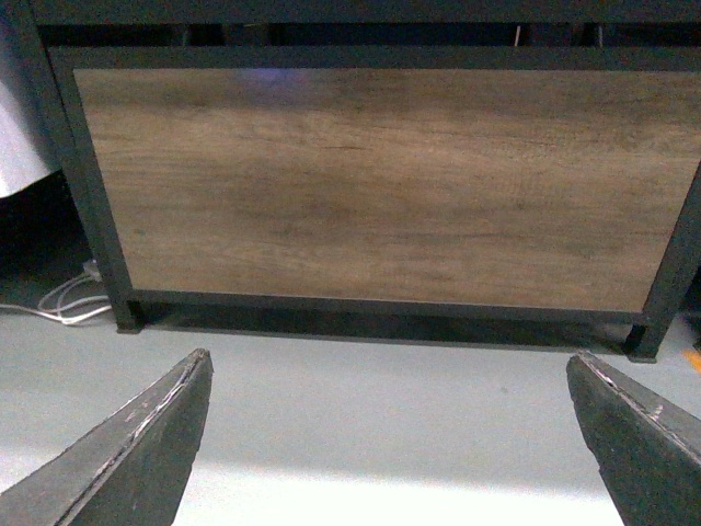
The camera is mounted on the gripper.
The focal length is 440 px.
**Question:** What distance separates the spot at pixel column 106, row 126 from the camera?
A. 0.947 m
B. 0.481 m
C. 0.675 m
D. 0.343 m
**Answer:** C.

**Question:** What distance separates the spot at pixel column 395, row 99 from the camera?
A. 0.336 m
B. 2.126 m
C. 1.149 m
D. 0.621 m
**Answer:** D.

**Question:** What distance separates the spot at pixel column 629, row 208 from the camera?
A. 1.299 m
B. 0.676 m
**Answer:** B.

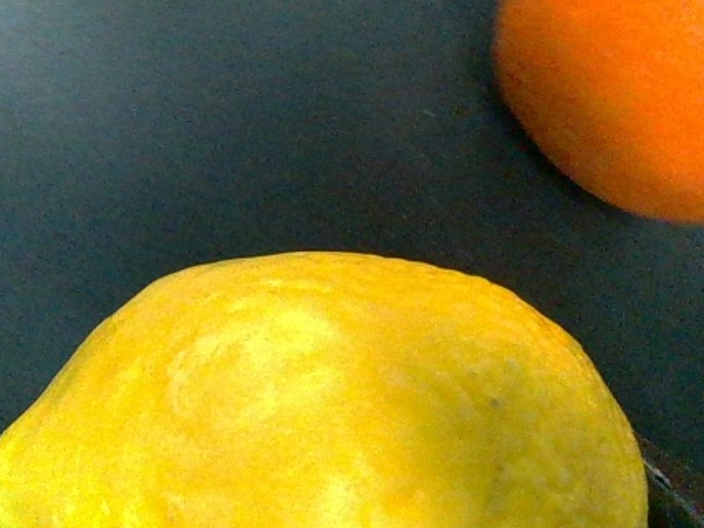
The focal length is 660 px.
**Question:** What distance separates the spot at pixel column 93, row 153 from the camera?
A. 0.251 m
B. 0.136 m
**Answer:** B.

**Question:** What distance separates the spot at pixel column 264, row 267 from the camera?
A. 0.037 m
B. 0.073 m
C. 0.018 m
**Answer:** B.

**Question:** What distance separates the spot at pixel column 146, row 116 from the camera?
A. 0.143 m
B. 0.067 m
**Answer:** A.

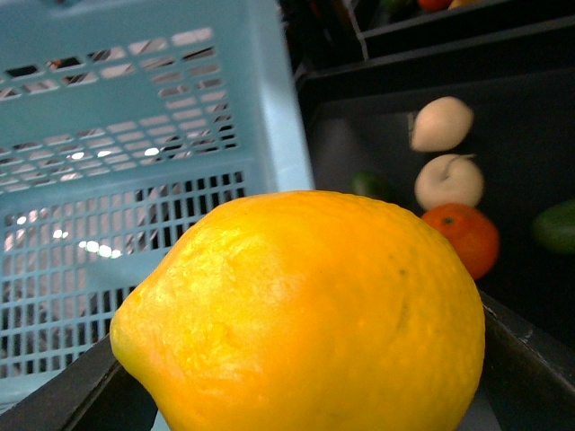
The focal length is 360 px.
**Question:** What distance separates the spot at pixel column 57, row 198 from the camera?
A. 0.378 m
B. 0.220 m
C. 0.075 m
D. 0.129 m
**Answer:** A.

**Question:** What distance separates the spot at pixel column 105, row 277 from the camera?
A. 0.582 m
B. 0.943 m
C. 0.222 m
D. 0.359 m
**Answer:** D.

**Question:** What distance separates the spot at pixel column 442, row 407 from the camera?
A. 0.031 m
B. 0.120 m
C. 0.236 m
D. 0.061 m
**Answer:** D.

